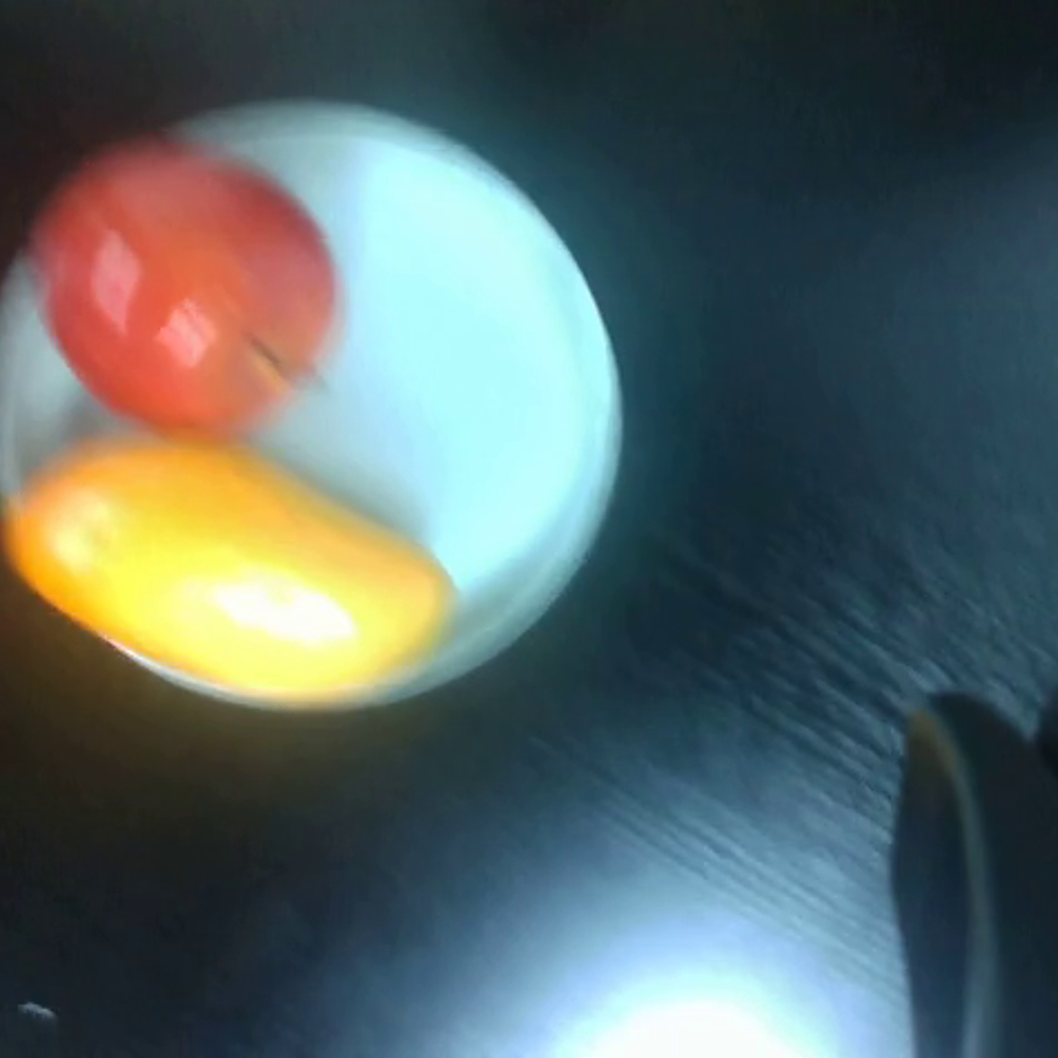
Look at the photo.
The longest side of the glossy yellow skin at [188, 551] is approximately 0.111 metres.
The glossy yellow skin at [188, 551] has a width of 0.060 metres.
